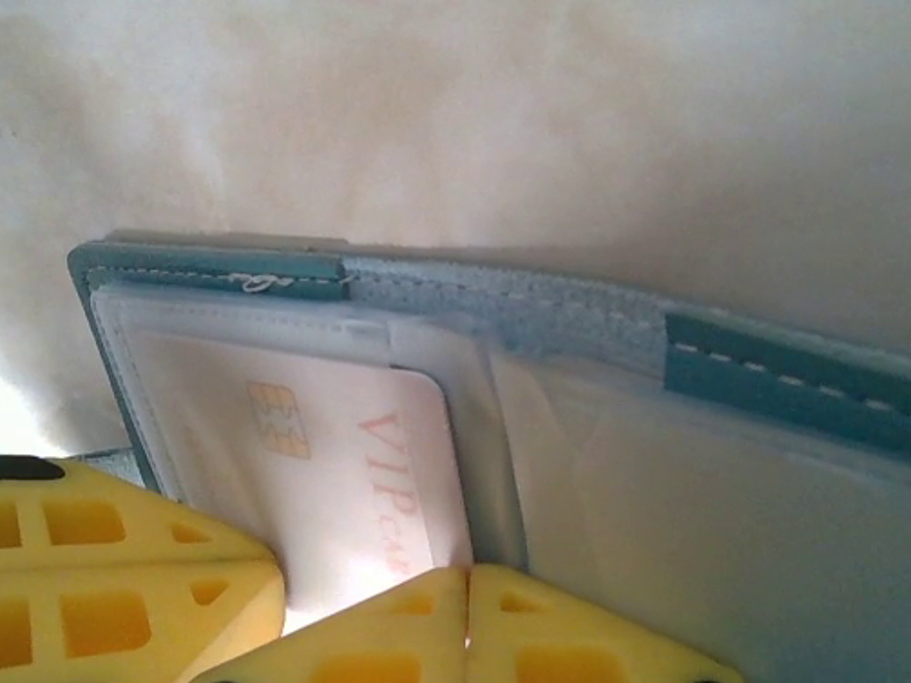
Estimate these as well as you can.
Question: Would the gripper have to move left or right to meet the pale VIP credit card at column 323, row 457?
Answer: Left, that's it.

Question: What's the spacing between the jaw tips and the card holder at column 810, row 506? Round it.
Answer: I'd put it at 5 cm.

